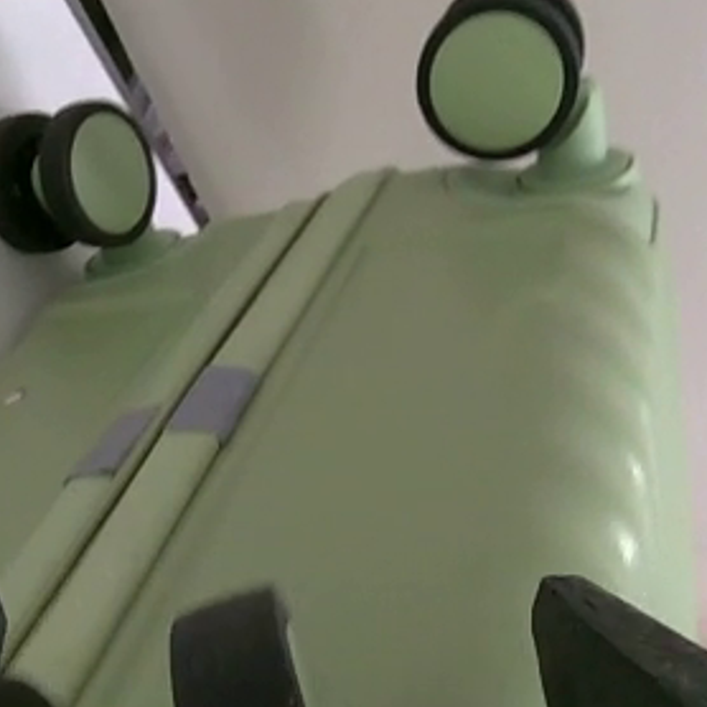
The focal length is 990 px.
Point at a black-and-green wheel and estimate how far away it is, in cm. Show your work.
Position in the image: (502, 62)
Opposite edges: (418, 67), (581, 67)
Size in the image = 581 - 418 = 163 px
Actual size ≈ 5.5 cm
Depth = focal length × actual size / size in the image = 990 × 5.5 / 163 = 33.4 cm
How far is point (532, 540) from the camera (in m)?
0.214
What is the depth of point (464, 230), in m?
0.339
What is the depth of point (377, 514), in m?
0.231
